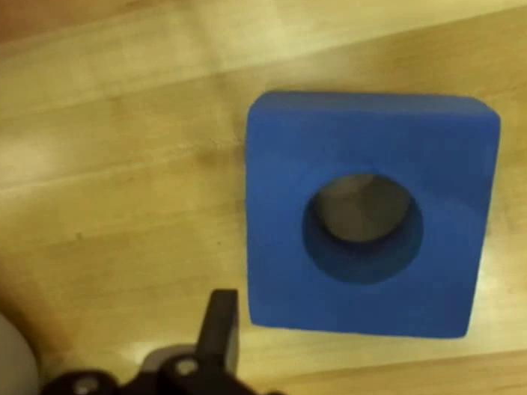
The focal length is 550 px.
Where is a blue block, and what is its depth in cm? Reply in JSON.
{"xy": [364, 305], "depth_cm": 18.7}
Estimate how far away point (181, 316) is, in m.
0.24
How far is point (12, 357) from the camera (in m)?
0.23
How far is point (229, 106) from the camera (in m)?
0.20
